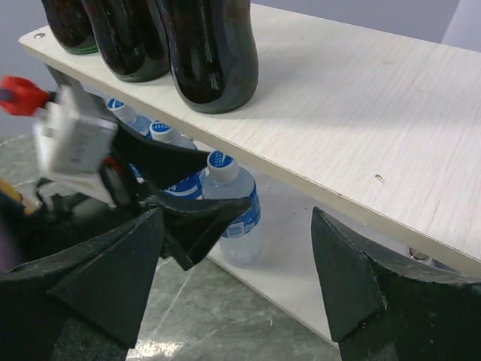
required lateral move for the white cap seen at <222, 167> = left
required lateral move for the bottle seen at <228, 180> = left
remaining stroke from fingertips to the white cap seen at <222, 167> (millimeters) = 113
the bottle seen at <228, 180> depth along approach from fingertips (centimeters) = 11.1
